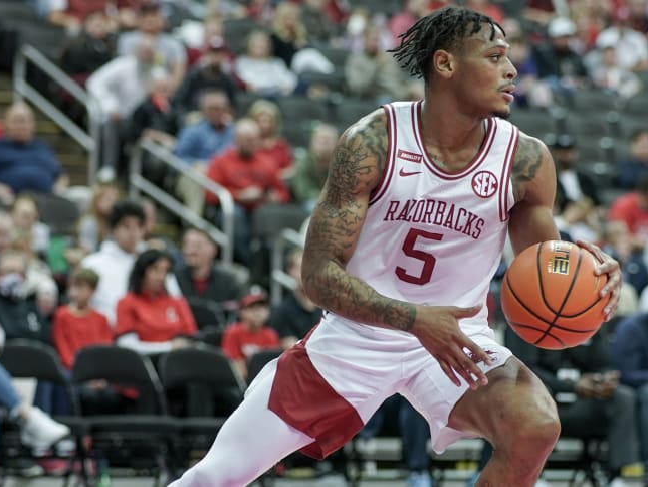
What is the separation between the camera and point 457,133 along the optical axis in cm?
504

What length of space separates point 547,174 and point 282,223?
22.3 feet

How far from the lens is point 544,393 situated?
4.71 m

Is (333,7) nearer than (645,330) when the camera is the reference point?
No

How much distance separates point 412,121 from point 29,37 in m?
9.69

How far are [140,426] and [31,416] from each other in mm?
688

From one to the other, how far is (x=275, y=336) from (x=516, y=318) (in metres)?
5.03

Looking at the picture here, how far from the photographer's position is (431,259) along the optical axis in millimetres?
5001

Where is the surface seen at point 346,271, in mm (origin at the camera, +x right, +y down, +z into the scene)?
(81, 102, 4949)

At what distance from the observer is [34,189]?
475 inches

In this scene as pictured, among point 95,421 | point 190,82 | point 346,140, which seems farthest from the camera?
point 190,82

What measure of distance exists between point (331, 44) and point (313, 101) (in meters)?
2.53

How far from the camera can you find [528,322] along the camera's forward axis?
4892 mm

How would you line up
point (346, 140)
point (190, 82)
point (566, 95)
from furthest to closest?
point (566, 95) > point (190, 82) > point (346, 140)

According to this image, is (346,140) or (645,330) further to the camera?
(645,330)

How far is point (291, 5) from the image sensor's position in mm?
15788

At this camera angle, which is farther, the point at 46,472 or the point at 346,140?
the point at 46,472

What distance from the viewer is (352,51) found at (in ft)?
52.6

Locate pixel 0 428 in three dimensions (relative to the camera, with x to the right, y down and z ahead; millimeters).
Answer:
(-2109, 1202, 8746)

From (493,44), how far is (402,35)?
1.39 ft

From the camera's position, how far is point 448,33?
5.04 m

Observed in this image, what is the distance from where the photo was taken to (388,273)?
5.06 meters

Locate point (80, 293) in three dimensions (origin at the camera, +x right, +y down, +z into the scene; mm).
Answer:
(-1702, 348, 9395)
